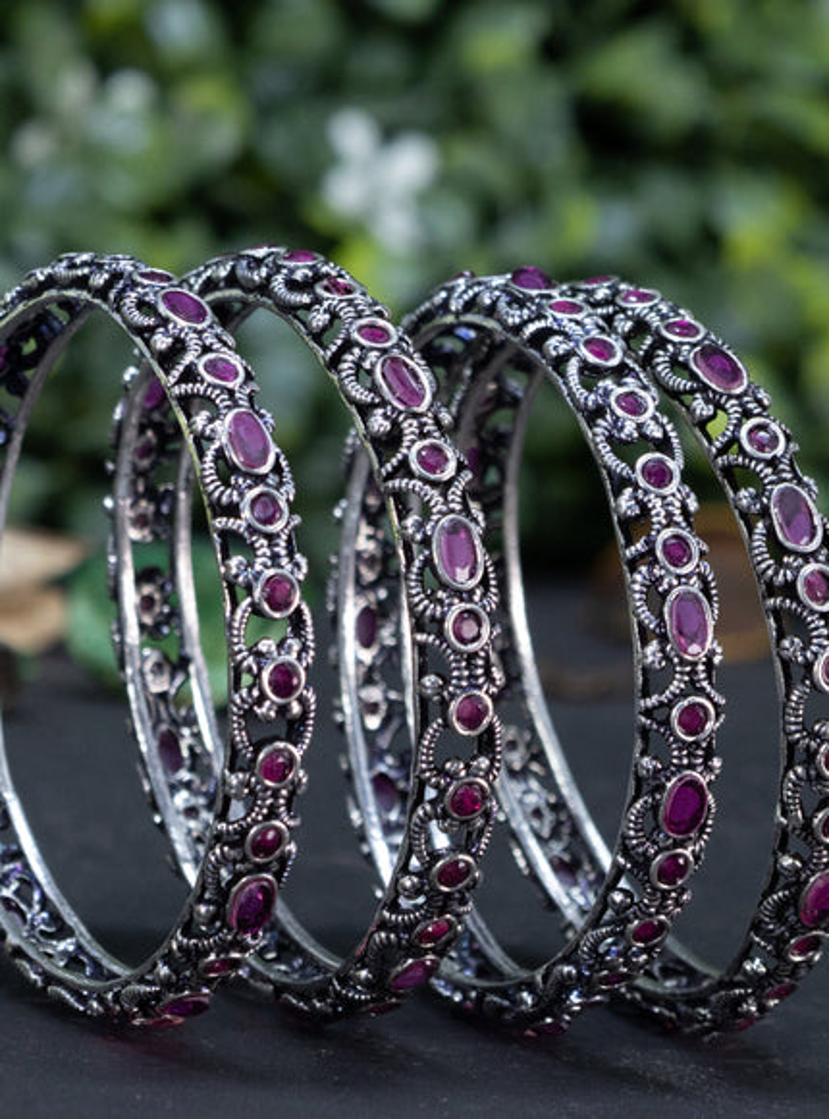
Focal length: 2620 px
(1) How wide is the white flower at [378, 176], for grasping purposes?
Solution: 2.8 centimetres.
(2) Determine the length of the bangle at [425, 643].
Solution: 6.9 centimetres.
(3) Hey, which is nearer the camera, the white flower at [378, 176] or the bangle at [425, 643]?
Solution: The bangle.
